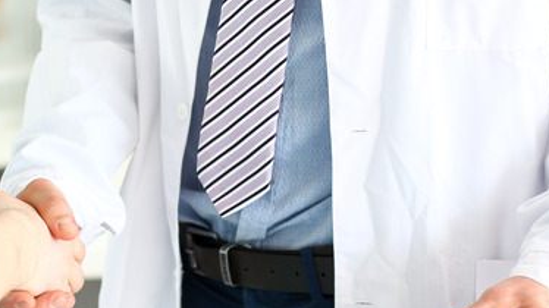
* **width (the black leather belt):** 0.03 m
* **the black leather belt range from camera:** 1.68 m
